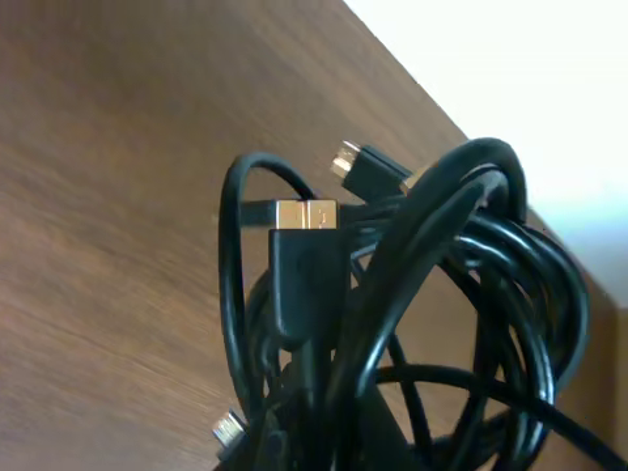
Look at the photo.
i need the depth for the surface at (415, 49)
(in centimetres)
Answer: 56.6 cm
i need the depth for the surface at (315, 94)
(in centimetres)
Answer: 48.8 cm
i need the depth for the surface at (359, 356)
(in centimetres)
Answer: 8.6 cm
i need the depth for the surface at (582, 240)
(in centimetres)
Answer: 77.1 cm
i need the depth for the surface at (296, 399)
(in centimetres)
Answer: 7.5 cm
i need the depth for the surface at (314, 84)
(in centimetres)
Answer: 48.9 cm
